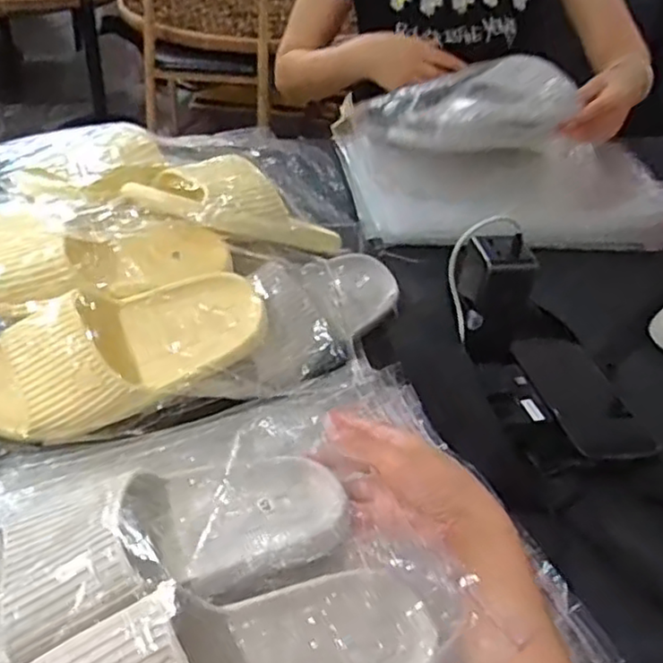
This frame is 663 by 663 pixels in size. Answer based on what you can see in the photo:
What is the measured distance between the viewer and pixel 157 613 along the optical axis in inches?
13.13

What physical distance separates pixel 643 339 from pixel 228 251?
0.457m

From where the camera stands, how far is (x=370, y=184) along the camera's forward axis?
3.074 ft

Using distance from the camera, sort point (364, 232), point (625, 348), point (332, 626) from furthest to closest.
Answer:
point (364, 232) → point (625, 348) → point (332, 626)

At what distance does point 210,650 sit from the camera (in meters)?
0.379

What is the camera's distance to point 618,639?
0.481 meters

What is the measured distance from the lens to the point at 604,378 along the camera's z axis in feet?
2.226

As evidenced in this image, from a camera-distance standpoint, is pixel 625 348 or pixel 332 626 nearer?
pixel 332 626

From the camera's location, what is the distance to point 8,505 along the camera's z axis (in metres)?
0.466

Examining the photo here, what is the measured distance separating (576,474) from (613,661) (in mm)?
164

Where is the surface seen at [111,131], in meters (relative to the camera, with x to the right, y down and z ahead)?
(-0.214, -0.194, 0.650)

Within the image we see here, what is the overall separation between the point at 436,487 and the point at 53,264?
352 mm

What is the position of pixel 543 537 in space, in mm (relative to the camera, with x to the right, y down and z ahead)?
(165, 162, 529)

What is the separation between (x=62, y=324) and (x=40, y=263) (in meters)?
0.062

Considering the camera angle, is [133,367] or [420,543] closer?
[420,543]

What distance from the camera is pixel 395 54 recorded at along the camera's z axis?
1.126 m

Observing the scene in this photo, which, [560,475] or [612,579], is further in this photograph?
[560,475]

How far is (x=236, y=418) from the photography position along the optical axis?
1.733 feet

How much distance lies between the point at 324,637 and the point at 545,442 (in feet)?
0.919

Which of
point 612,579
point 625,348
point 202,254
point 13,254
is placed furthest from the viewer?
point 625,348

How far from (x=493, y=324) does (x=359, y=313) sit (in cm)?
13.5

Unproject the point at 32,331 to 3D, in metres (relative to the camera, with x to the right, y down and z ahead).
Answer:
(-0.238, 0.000, 0.518)

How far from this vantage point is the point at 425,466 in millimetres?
441
